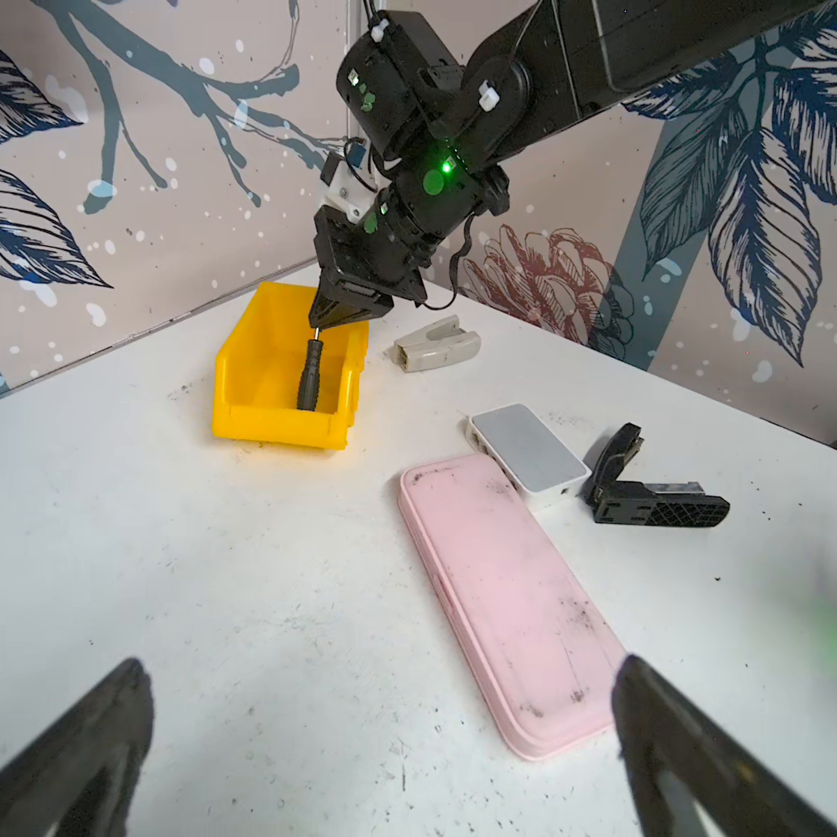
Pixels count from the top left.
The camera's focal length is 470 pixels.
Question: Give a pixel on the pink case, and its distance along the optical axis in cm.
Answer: column 509, row 601, 31.1 centimetres

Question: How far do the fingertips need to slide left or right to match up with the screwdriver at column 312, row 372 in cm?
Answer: 5.7 centimetres left

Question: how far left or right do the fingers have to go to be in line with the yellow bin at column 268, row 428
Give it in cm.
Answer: 9.2 centimetres left

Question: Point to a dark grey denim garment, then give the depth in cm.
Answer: not visible

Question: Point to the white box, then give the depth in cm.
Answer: column 530, row 453, 42.7 centimetres

